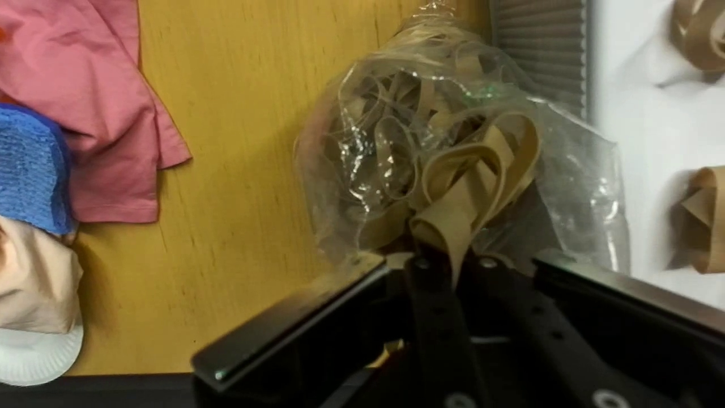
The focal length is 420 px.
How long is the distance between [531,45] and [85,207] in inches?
15.38

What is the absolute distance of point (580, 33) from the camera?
186 millimetres

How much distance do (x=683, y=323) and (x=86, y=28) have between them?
421 mm

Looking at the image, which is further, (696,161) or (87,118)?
(87,118)

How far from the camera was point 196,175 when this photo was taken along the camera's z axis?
0.394 metres

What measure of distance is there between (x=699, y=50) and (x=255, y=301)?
0.400 m

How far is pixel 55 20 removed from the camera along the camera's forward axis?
13.16 inches

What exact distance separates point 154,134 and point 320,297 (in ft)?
1.072

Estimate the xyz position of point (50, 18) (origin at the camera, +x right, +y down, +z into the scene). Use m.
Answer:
(-0.250, -0.149, 0.334)

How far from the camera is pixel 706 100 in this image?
0.604 ft

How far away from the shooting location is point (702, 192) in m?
0.189

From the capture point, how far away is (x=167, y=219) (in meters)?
0.413

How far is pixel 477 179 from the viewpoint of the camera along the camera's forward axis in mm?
154

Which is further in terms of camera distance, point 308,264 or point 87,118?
point 308,264

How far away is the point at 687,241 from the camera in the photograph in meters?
0.205

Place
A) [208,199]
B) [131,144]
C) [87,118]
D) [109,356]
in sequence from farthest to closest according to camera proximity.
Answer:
[109,356] > [208,199] > [131,144] > [87,118]

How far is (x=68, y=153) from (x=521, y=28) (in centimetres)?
34.2

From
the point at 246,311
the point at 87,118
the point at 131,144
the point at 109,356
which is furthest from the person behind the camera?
the point at 109,356

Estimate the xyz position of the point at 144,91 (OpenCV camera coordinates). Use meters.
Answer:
(-0.188, -0.097, 0.360)

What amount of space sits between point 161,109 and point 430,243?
0.323 m

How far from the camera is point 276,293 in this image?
431 millimetres

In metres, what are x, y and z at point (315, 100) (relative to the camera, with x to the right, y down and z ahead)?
(-0.039, -0.090, 0.358)

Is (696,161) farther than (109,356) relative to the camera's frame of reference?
No
